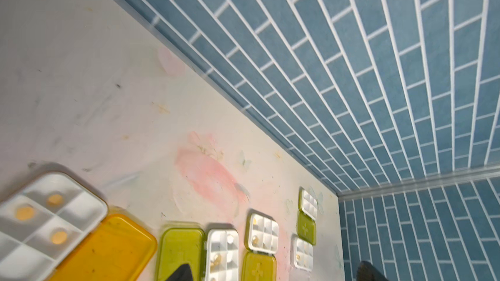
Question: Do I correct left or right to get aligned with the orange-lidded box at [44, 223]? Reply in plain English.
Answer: The side of the gripper that the orange-lidded box at [44, 223] is on is the left.

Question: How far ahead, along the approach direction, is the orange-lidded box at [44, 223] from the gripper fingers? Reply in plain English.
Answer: The orange-lidded box at [44, 223] lies ahead of the gripper tips, along the gripper axis, by 8 cm.

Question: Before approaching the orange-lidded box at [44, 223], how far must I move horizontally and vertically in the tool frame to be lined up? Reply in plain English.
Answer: Aligning the claw with the orange-lidded box at [44, 223] in the gripper's frame takes 23 cm to the left and 6 cm down.

